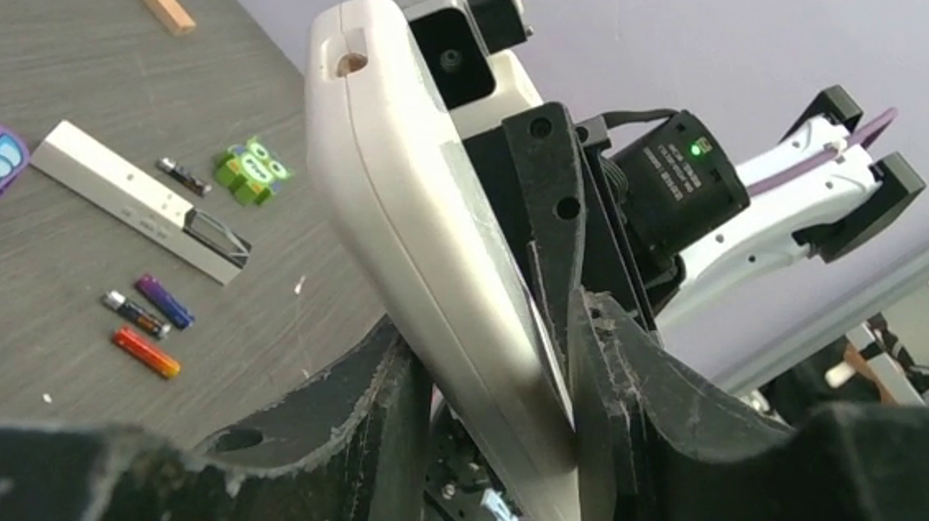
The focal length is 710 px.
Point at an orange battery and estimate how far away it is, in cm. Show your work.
Pixel: (132, 342)
Endpoints: (117, 332), (177, 373)
Size in the image = √((177 - 117)² + (373 - 332)²) = 73 px
Actual size ≈ 4.3 cm
Distance = focal length × actual size / size in the image = 710 × 4.3 / 73 = 41.8 cm
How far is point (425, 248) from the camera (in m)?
0.098
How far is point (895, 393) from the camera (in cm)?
95.3
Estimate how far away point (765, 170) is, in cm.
45.2
